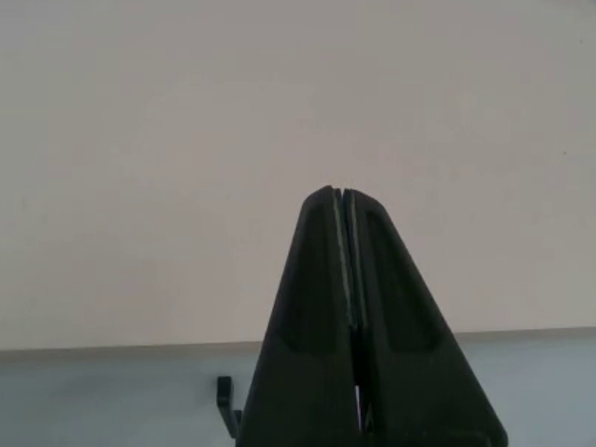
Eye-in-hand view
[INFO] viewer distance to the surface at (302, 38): 52.5 cm
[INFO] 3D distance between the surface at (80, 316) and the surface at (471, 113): 37.1 cm
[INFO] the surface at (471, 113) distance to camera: 45.0 cm
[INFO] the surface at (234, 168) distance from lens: 40.1 cm
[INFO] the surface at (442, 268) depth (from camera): 34.6 cm
